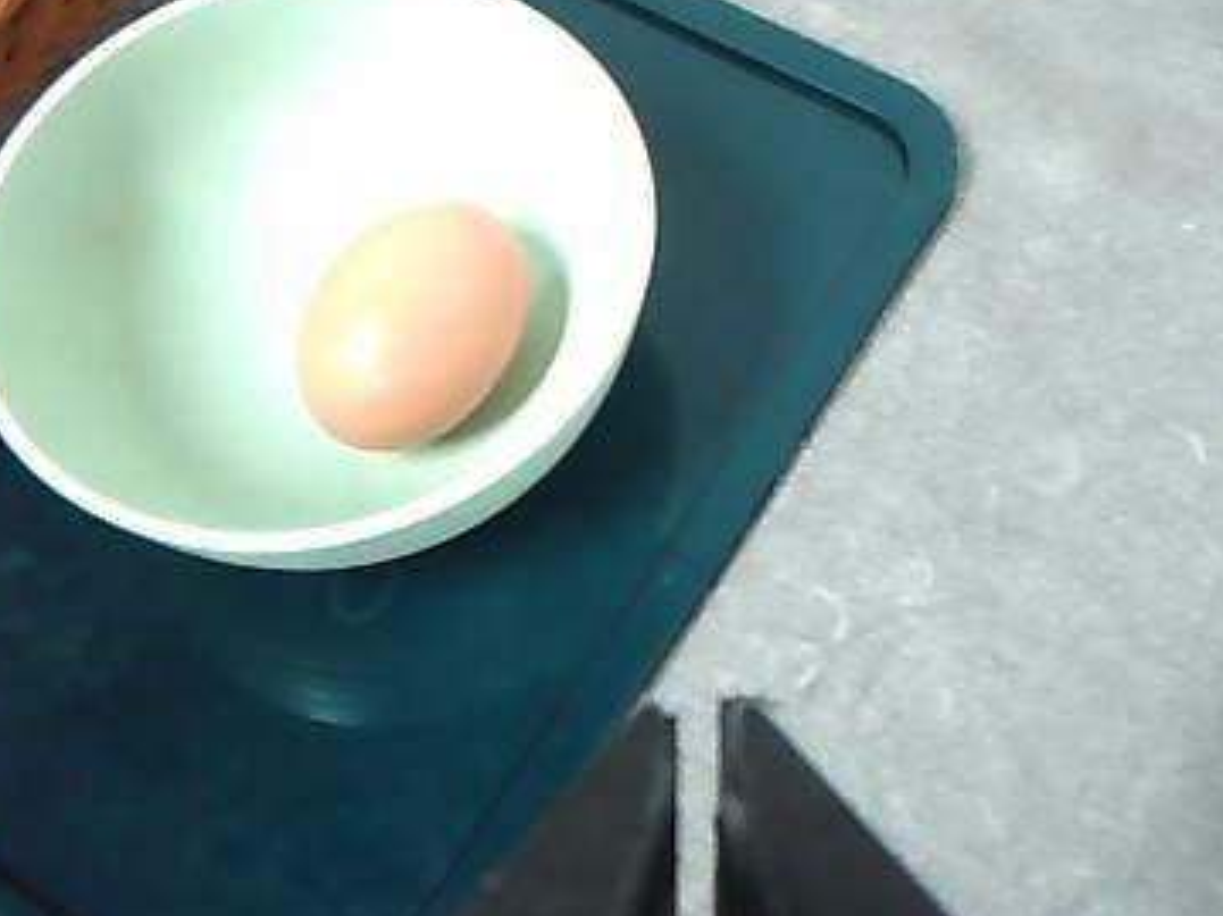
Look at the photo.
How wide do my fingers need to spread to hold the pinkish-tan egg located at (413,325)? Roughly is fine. approximately 0.06 m
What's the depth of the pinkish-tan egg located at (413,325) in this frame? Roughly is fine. approximately 0.31 m
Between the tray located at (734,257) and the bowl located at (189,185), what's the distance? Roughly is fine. approximately 0.12 m
